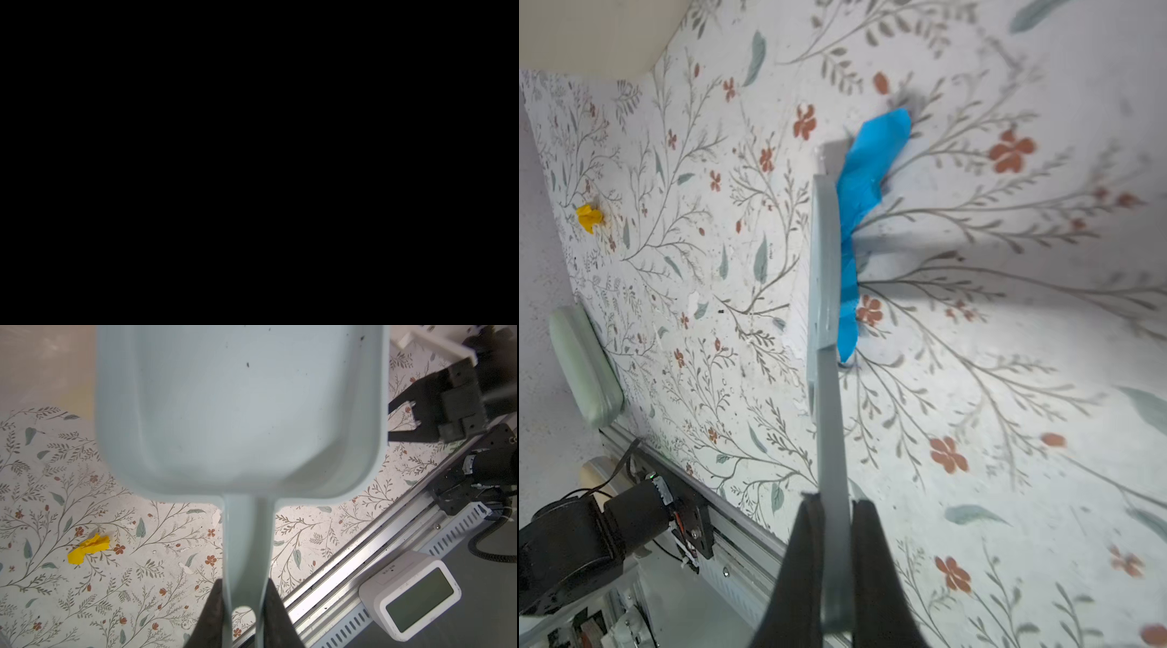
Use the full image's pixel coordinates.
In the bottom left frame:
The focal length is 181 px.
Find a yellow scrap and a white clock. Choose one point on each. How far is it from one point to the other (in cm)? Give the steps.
Yellow scrap: pixel (89, 549), depth ≈ 31.1 cm
White clock: pixel (411, 593), depth ≈ 29.2 cm
Difference in the image plane ≈ 53.9 cm
Depth difference = 31.1 − 29.2 = 1.9 cm
Distance = √(difference in the image plane² + depth difference²) = √(53.9² + 1.9²) = 53.9 cm
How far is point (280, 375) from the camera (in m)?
0.09
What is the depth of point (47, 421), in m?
0.33
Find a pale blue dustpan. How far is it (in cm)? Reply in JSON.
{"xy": [240, 408], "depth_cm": 9.5}
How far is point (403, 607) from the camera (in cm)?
29.0
